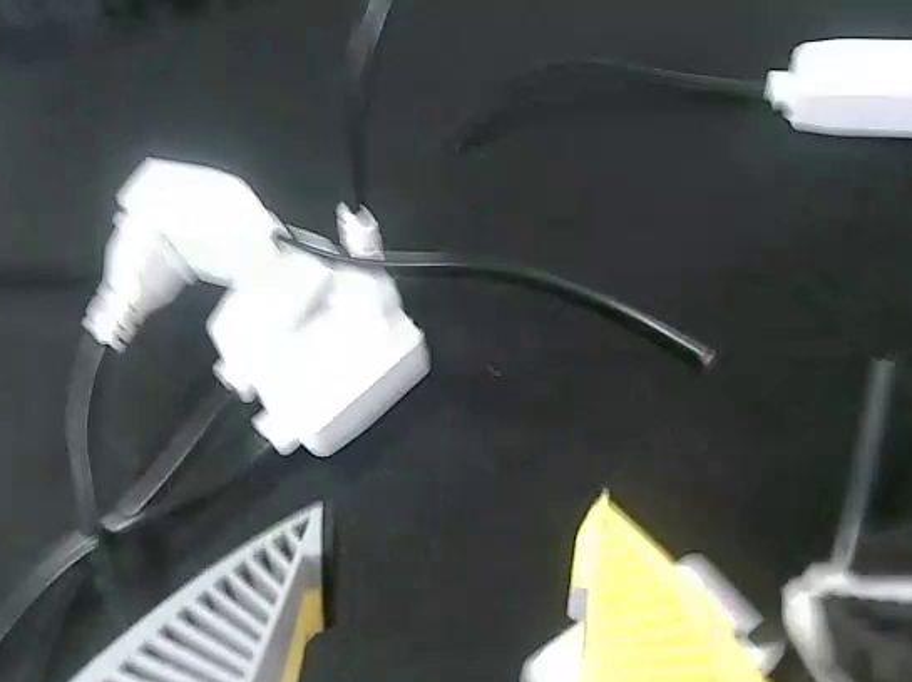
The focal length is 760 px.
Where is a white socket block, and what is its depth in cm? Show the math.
Position in the image: (312, 343)
Edges: (246, 397), (394, 285)
Apparent span = √((394 − 246)² + (397 − 285)²) = 186 px
Real span ≈ 6.0 cm
Distance = focal length × real span ÷ apparent span = 760 × 6.0 ÷ 186 = 24.5 cm
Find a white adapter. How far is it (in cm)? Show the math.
Position in the image: (855, 86)
Edges: (842, 39), (842, 136)
Apparent span = 136 − 39 = 97 px
Real span ≈ 3.5 cm
Distance = focal length × real span ÷ apparent span = 760 × 3.5 ÷ 97 = 27.4 cm
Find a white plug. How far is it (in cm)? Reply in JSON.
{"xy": [178, 243], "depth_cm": 24.4}
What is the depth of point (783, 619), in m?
0.192
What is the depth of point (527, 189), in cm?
29.0
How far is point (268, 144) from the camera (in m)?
0.326
